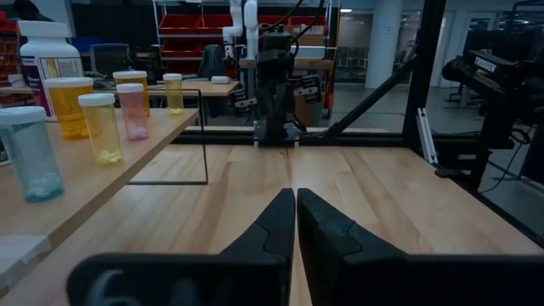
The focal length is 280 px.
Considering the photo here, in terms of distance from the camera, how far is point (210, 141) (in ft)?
2.521

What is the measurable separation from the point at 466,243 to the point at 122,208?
1.725 ft

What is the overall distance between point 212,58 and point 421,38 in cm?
268.6

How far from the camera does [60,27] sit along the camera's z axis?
14.79 inches

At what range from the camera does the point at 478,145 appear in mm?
761

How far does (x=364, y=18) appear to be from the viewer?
4785 millimetres

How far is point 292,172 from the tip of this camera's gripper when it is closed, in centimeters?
48.7

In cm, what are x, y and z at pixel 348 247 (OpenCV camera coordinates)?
(1.7, 2.1, 6.2)

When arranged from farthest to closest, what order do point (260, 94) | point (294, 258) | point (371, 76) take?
point (371, 76) > point (260, 94) > point (294, 258)

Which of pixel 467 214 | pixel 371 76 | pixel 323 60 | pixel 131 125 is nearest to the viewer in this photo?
pixel 131 125

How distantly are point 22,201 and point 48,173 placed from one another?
2.5cm

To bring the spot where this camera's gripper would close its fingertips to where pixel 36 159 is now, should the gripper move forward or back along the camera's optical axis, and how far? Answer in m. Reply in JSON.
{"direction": "forward", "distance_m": 0.075}

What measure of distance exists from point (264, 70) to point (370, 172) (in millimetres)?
315

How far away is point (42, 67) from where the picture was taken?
0.360 m

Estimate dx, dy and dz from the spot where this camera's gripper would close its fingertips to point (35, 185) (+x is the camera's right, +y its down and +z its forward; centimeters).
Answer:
(-17.4, 0.2, 7.8)

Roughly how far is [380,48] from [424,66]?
187.49 inches

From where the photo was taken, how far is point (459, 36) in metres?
4.688

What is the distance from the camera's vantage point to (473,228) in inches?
16.35

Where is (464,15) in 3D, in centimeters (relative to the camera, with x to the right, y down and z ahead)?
(321.6, -235.6, 458.1)

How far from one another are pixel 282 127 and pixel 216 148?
187mm

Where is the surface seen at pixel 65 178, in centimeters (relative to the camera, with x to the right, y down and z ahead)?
(-17.1, 1.9, 22.5)

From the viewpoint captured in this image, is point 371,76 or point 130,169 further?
point 371,76

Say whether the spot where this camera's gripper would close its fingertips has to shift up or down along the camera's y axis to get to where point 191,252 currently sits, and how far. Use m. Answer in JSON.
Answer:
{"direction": "down", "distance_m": 0.108}

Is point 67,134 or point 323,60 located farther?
point 323,60

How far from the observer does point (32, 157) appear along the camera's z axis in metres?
0.183

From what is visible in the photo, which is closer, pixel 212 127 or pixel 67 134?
pixel 67 134

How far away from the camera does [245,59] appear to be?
2403 mm
